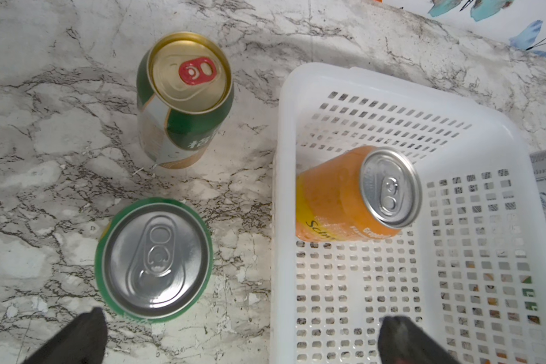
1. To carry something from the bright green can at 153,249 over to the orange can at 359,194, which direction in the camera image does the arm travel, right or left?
right
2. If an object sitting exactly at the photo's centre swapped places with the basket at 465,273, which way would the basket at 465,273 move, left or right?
left
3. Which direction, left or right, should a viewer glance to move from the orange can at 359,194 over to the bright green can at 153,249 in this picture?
left
